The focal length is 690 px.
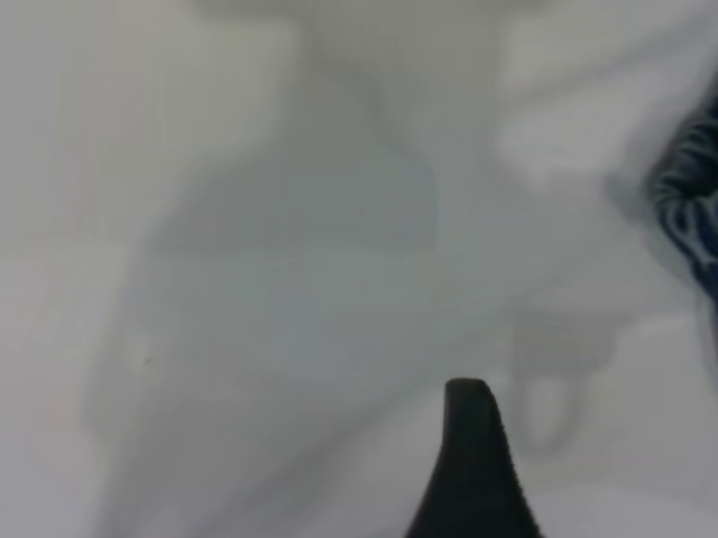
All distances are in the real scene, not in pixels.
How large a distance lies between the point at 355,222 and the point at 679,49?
0.314 feet

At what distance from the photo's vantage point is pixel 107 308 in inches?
7.47

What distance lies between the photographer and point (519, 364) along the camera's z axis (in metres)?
0.209

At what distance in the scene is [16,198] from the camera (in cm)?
17.8

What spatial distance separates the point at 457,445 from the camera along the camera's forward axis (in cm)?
10.1

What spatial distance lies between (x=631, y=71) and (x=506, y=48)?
1.35 inches

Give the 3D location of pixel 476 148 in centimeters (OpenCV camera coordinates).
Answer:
(3.0, -3.5, 18.5)

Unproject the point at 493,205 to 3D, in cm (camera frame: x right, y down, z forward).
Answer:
(3.5, -2.0, 19.1)

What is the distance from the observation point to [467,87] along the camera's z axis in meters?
0.180

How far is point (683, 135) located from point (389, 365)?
103 mm

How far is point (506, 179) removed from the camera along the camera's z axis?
7.44 inches

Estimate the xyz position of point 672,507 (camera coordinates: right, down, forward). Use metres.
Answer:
(0.103, 0.078, 0.233)

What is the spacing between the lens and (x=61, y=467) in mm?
204

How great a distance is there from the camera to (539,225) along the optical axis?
0.638 feet

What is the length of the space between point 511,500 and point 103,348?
141 millimetres

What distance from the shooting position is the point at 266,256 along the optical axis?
7.47 inches

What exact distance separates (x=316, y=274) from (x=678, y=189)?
99 mm

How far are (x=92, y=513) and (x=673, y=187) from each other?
0.631ft
